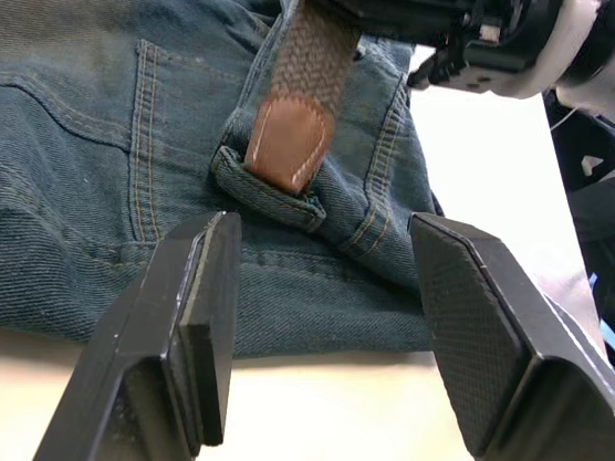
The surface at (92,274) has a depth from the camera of 14 centimetres.
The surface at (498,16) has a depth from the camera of 19 centimetres.
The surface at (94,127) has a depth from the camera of 18 centimetres.
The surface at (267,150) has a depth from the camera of 18 centimetres.
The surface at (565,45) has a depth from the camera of 18 centimetres.
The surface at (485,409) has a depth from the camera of 7 centimetres.
